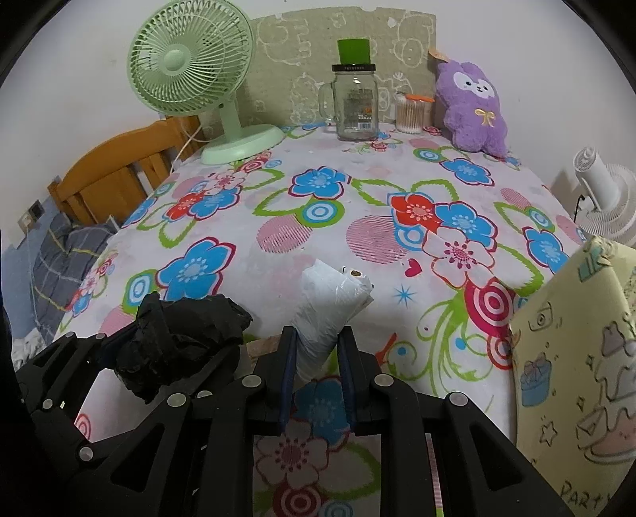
1. In this picture, how far from the camera is pixel (410, 224)? Give it in centimetres. Digits only.
21.7
2. Pixel (425, 206) or pixel (467, 265): which one is nearer the camera?
pixel (467, 265)
3. dist pixel (425, 81) to pixel (319, 344)? Give it in centimetres. Digits only.
55.6
4. please estimate depth for pixel (425, 81)
Give it in centimetres. Digits only.
36.3
5. What distance is pixel (295, 418) from the camera at? Give it in centimetres. Digits only.
12.2
